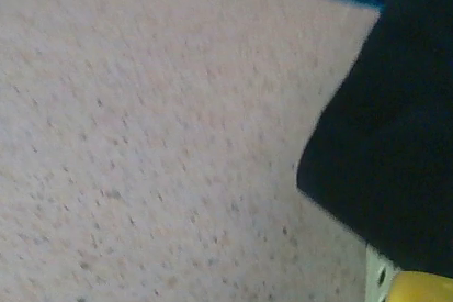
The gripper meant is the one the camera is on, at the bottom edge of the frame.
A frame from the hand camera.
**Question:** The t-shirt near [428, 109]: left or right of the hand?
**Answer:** Right

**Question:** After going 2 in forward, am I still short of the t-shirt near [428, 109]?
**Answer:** Yes

